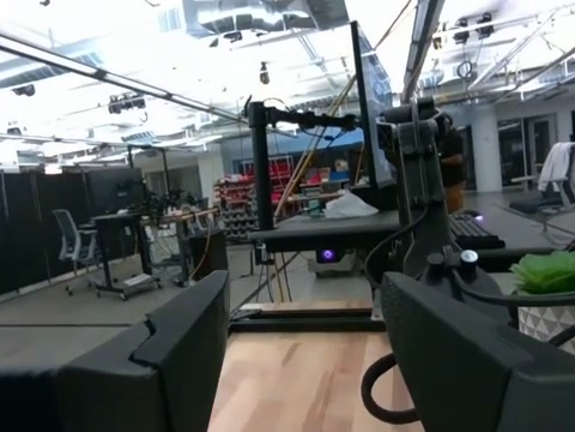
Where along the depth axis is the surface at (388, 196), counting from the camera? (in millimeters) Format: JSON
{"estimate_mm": 1263}
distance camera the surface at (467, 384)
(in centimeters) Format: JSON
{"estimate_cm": 6.9}
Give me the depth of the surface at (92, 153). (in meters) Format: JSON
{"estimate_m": 5.044}
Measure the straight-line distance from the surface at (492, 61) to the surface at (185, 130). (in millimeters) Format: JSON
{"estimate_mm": 3884}
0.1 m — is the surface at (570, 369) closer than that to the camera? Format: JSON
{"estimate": true}
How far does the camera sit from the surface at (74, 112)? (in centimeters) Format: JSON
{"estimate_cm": 484.7}
